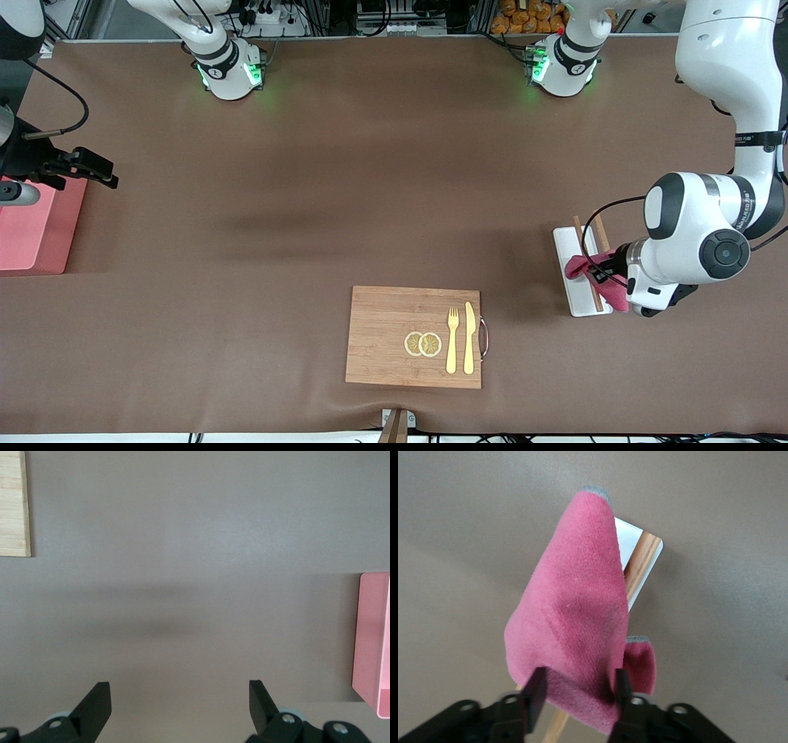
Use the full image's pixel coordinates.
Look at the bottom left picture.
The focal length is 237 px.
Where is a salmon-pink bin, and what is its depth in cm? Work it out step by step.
Position in the image: (371, 634)
Endpoints: (371, 573), (371, 706)
Size in pixels = 706 − 573 = 133 px
Physical size ≈ 30.3 cm
Depth = focal length × physical size / size in pixels = 237 × 30.3 / 133 = 54.0 cm
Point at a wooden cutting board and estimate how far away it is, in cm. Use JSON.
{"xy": [14, 506], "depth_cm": 54.4}
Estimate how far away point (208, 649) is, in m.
0.60
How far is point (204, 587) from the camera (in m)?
0.58
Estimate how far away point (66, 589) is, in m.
0.59
